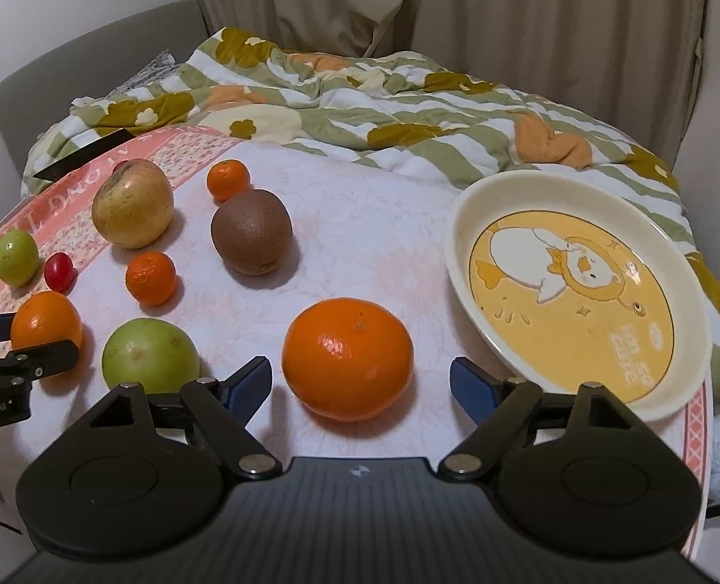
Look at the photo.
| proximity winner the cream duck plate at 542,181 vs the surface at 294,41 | the cream duck plate at 542,181 |
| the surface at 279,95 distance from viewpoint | 33.5 inches |
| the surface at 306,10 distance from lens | 41.3 inches |
